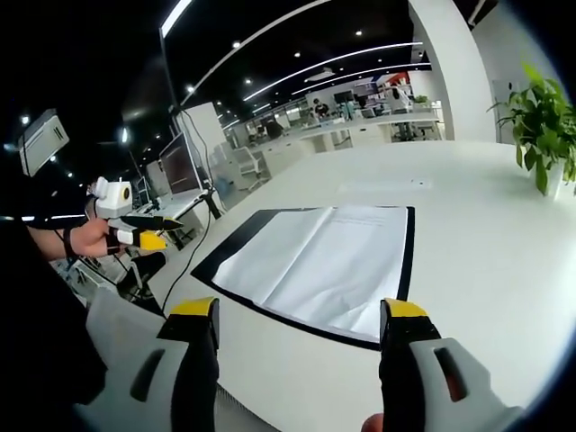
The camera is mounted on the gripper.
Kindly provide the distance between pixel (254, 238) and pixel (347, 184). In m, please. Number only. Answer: 0.337
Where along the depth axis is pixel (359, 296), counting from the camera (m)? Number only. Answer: 0.226
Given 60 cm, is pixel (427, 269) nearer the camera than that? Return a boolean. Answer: true
